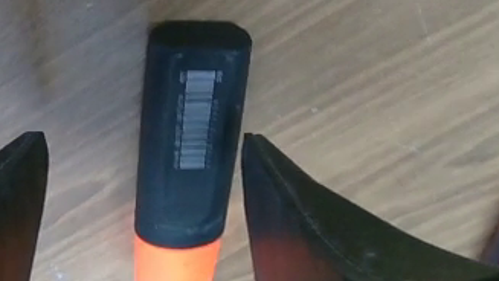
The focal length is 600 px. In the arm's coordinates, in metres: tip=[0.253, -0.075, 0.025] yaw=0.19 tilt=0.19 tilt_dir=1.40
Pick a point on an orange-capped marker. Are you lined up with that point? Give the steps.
Orange-capped marker: pixel (197, 64)
Where the gripper would land: (142, 135)
Error right in the picture ~ 0.014 m
Error up in the picture ~ 0.024 m
Picture right, in the arm's axes = (cos(yaw), sin(yaw)) = (cos(0.19), sin(0.19)) = (0.982, 0.189)
Picture up, in the arm's axes = (-sin(yaw), cos(yaw)) = (-0.189, 0.982)
Move = error right * picture right + error up * picture up = 0.014 * (0.982, 0.189) + 0.024 * (-0.189, 0.982) = (0.009, 0.026) m
New position = tip + move = (0.253, -0.075) + (0.009, 0.026) = (0.262, -0.049) m
Distance to move = sqrt(0.009**2 + 0.026**2) = 0.028 m
Lined up (within 0.02 m)? 0.028 >= 0.02, so no
